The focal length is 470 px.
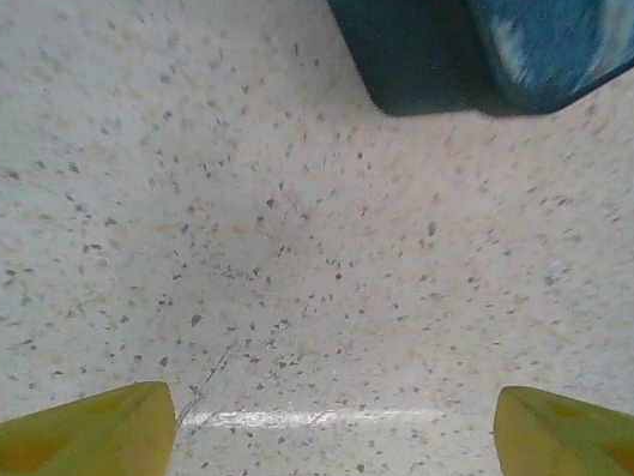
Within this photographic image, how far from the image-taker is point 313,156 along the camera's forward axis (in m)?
0.165

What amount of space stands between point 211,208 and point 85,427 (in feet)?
0.319

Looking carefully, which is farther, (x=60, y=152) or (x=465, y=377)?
(x=465, y=377)

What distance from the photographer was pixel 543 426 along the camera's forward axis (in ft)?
0.238

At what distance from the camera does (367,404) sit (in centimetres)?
19.1

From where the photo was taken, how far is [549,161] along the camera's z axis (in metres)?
0.190

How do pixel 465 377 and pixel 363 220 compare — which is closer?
pixel 363 220

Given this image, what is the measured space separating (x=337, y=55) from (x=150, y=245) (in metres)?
0.091

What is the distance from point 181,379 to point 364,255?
0.081 metres

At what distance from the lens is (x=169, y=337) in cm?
16.6

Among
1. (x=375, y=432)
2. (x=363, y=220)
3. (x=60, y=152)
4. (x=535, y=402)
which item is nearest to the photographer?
(x=535, y=402)

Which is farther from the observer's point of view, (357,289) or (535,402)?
(357,289)

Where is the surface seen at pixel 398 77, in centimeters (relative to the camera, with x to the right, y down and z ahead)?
(2.4, -4.7, 13.6)

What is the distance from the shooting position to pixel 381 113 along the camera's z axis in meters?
0.168

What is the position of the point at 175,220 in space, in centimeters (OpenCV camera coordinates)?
(-4.8, -0.6, 15.8)

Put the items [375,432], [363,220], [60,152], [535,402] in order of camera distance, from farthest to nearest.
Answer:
[375,432]
[363,220]
[60,152]
[535,402]

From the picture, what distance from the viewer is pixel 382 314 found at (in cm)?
18.5

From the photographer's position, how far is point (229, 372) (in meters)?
0.174

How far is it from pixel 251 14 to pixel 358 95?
45mm

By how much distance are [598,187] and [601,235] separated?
2.2 centimetres

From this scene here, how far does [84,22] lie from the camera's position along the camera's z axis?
0.140 meters

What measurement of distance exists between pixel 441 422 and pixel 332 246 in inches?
3.78

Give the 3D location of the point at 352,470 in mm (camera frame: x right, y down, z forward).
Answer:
(15, 98, 196)
